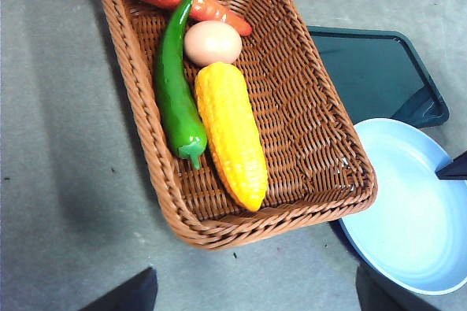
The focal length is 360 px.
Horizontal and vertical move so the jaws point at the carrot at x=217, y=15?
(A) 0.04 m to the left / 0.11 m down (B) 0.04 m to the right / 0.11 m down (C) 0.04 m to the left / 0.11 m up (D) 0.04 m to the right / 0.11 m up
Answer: C
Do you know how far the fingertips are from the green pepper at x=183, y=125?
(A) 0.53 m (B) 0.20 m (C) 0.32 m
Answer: B
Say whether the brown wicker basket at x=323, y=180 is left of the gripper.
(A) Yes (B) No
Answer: B
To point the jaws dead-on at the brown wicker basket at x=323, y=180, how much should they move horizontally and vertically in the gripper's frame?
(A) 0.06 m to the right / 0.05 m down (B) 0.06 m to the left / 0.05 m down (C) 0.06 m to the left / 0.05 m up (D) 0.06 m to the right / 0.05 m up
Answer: A
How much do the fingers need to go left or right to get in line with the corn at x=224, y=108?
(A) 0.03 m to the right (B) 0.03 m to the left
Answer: B
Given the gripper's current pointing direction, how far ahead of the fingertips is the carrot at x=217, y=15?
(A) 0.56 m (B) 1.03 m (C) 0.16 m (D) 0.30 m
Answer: D
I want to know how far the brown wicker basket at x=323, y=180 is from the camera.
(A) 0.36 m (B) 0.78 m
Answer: A
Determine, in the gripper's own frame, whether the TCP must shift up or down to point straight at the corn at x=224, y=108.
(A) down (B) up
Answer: B
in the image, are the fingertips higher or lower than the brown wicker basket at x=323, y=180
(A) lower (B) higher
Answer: A
